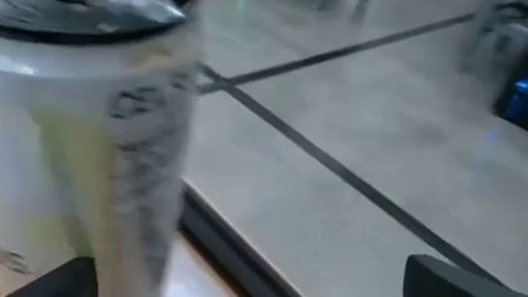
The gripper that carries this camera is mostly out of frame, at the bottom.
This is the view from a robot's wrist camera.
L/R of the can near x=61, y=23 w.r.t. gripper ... Left
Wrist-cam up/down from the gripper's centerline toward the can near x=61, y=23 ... Up
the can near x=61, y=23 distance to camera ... 8.9 cm
